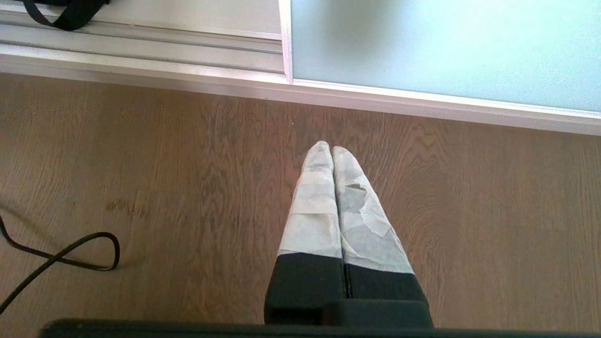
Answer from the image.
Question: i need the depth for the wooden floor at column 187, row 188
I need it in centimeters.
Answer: ~63.6 cm

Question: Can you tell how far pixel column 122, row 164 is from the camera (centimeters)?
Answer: ~63.7 cm

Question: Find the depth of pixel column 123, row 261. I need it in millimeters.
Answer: ~606 mm

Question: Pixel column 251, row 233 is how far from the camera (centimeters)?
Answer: ~62.7 cm

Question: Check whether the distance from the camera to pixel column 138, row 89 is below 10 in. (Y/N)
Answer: N

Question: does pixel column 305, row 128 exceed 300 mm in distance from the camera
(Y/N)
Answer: Y

